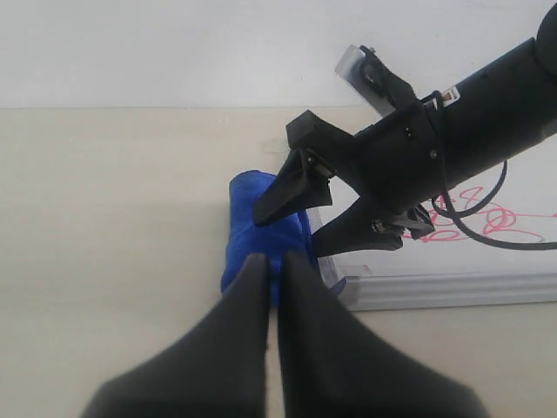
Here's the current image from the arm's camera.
1. I'm trying to figure out if the surface at x=205, y=193 or the surface at x=412, y=152 is closer to the camera. Which?
The surface at x=412, y=152
2. In terms of depth, which comes first from the camera: the surface at x=235, y=387 or the surface at x=426, y=55?
The surface at x=235, y=387
3. Estimate how far from the lens the surface at x=291, y=67 is. No need to be exact. Write numbers in words.
Six hundred eighty millimetres
4. Could you check if the surface at x=19, y=248 is closer to the camera than 930 millimetres? True or false?
True
5. i need the depth for the surface at x=501, y=380
No need to be exact. Write numbers in words.
Two hundred ninety-four millimetres
